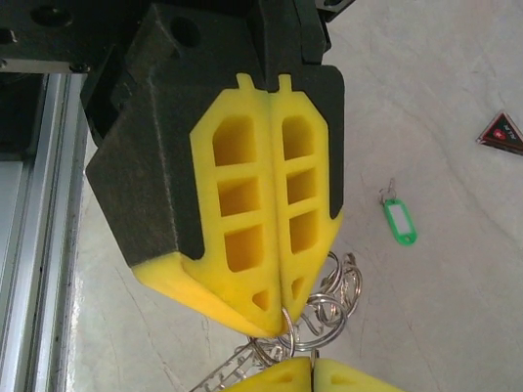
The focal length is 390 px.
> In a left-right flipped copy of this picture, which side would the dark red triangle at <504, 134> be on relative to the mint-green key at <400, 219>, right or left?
left
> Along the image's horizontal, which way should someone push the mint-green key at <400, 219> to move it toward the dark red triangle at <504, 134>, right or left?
right
